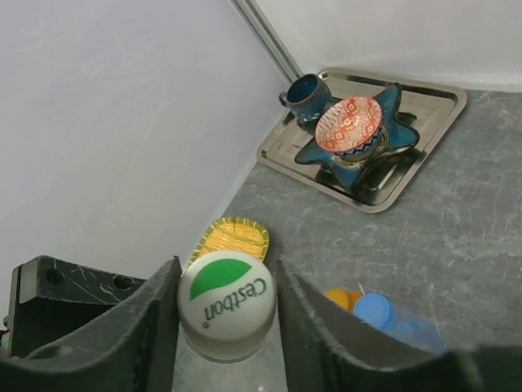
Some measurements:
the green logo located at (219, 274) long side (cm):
1.9
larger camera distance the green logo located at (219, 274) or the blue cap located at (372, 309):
blue cap
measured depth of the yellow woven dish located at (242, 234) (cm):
78.2
